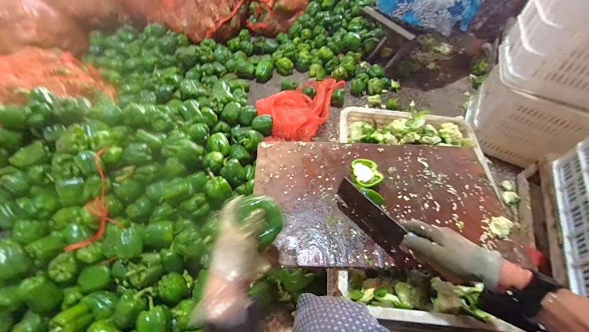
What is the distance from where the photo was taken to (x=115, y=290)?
0.71m

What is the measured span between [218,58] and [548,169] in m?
1.38

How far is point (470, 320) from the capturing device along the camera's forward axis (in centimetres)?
47.2

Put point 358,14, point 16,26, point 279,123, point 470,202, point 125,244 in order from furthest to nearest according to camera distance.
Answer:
point 358,14 → point 16,26 → point 279,123 → point 125,244 → point 470,202

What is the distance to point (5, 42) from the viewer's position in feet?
3.69

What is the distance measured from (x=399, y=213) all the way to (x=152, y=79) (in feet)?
3.69

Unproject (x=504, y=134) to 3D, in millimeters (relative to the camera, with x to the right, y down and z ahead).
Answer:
(799, -119, 1056)

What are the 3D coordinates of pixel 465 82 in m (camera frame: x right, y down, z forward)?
(0.914, -0.445, 1.490)

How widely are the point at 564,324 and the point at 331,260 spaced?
311mm

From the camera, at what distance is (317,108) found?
3.829 ft

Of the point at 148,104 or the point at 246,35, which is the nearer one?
the point at 148,104

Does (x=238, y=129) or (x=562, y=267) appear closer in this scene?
(x=562, y=267)

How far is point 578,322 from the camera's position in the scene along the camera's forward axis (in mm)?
323

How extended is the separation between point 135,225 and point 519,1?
6.508 ft

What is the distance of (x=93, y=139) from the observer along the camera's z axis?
0.80 metres

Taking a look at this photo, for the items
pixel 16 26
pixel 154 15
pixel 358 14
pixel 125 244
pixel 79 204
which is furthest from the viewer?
pixel 358 14

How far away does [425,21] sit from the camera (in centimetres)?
121.2

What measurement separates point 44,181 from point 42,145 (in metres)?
0.10

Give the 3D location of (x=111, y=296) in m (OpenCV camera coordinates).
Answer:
(-0.465, 0.332, 0.706)

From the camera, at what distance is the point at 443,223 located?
0.57 metres

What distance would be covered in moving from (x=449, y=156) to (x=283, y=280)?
0.52 meters

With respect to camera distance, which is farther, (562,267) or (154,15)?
(154,15)

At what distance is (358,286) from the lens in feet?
1.84
